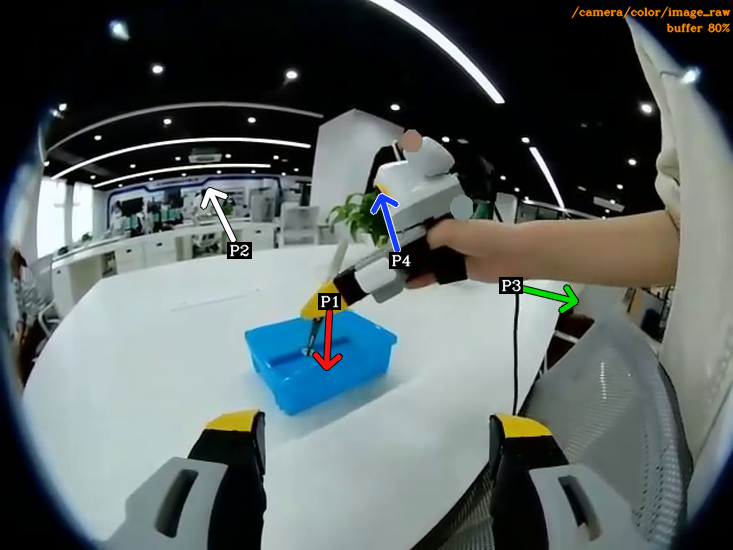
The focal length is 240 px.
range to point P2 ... 149.9 in
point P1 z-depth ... 9.4 in
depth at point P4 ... 8.3 in
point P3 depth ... 42.8 in
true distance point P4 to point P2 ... 218.9 in
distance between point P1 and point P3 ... 58.3 in
